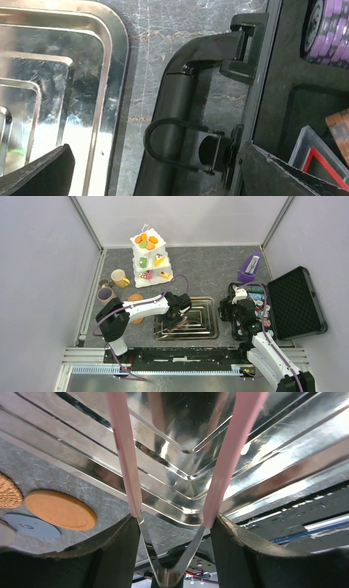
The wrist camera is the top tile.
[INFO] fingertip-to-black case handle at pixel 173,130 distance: 0.043 m
